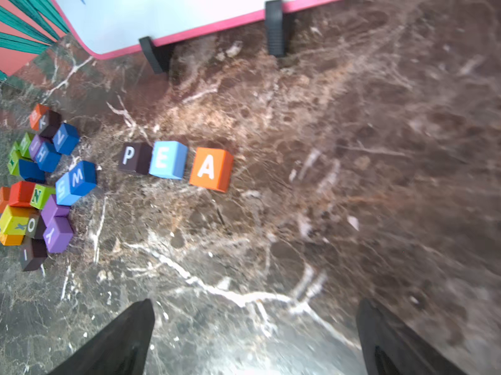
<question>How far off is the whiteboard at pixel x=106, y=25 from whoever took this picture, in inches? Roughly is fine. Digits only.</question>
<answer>9</answer>
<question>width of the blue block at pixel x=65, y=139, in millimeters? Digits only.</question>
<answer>31</answer>
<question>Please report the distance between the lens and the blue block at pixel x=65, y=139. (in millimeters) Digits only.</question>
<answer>286</answer>
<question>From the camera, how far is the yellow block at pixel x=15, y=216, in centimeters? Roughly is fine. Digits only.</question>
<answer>29</answer>
